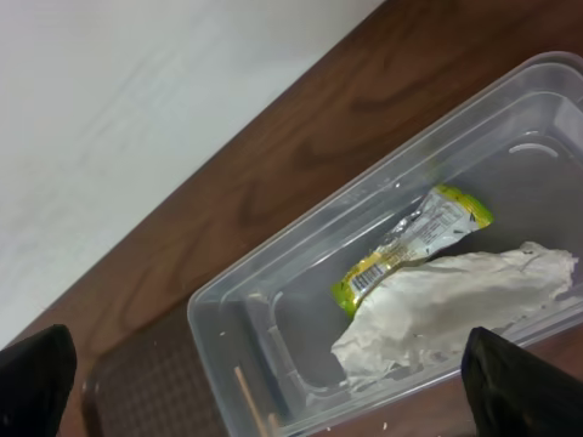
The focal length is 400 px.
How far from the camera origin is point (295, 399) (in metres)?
0.382

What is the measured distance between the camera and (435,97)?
0.352 meters

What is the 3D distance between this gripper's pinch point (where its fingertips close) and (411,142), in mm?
212

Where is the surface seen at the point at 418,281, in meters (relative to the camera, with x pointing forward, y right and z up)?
(0.306, 0.096, -0.047)

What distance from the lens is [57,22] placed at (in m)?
0.260

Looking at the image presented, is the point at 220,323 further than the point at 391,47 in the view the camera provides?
No

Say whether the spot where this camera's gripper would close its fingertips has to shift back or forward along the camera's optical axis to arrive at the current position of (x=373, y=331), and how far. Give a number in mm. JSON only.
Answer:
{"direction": "forward", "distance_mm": 226}

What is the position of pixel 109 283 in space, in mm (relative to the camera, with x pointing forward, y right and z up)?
(546, -260, -93)

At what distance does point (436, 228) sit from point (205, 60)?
243mm

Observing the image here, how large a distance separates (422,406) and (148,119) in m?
0.354

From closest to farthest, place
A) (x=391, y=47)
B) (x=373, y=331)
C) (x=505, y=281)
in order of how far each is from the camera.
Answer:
(x=505, y=281) → (x=373, y=331) → (x=391, y=47)

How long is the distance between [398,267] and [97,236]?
1.279ft

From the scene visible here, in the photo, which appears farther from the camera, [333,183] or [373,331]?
[333,183]

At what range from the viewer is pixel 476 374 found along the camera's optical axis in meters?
0.093

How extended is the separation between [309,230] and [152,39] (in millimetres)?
199

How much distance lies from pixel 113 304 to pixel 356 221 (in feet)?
1.232

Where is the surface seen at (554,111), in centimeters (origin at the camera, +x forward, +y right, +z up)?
(27.4, 17.6, 7.2)

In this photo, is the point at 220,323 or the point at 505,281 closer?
the point at 505,281

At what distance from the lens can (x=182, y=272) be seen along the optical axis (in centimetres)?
47.8

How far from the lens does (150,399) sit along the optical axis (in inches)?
18.74

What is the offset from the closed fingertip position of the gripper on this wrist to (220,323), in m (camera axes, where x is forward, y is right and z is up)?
(0.252, -0.056, -0.059)

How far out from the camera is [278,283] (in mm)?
398

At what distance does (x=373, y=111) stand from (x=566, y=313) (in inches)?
8.79

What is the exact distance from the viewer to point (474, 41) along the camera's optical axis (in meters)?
0.341

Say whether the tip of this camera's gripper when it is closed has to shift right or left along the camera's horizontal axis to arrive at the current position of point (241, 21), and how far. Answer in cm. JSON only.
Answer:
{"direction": "left", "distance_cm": 3.6}

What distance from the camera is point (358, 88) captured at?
1.276ft

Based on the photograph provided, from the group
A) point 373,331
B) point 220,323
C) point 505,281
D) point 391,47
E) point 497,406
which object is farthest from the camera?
point 391,47
